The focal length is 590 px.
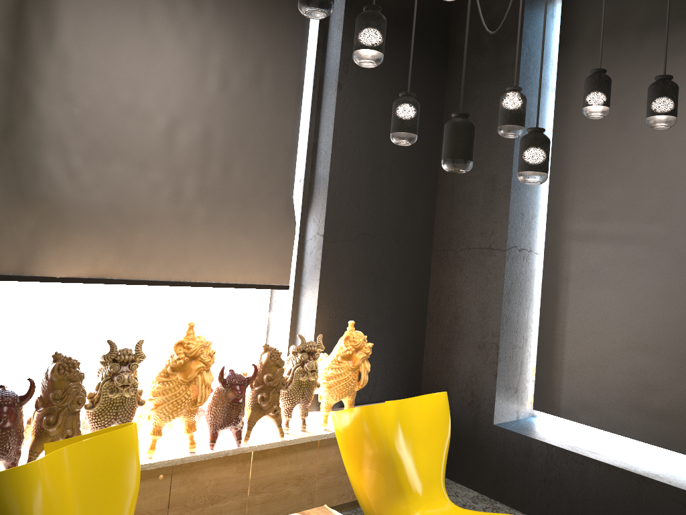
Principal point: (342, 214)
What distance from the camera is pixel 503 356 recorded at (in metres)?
4.17

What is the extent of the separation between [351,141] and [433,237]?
1.11m

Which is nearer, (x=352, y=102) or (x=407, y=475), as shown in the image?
(x=407, y=475)

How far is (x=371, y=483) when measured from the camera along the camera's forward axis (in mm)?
2876

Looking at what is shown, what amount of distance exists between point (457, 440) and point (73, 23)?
145 inches

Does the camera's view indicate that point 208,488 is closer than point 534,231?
Yes

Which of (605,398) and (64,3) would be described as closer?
(64,3)

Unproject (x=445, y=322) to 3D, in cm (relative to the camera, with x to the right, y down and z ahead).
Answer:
(78, 82, 452)

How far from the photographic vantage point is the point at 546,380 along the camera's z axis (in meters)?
4.30

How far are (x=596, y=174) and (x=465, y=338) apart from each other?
1494mm

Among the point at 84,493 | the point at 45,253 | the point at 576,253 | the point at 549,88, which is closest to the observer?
the point at 84,493

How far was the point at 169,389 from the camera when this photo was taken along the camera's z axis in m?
2.83

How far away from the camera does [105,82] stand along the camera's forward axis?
3258 mm

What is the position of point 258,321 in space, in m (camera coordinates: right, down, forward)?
(-0.61, 0.77, 4.29)

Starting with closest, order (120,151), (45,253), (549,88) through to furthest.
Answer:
(45,253)
(120,151)
(549,88)

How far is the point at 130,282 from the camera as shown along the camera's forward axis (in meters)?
3.37

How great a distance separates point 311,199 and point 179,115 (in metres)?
1.08

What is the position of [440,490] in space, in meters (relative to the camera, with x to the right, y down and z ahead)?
(0.49, 1.39, 3.00)

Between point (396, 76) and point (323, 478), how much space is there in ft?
9.14

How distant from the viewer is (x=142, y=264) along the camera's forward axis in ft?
11.2

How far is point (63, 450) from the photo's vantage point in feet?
6.45

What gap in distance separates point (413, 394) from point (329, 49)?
266cm

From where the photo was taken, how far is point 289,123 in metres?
4.07
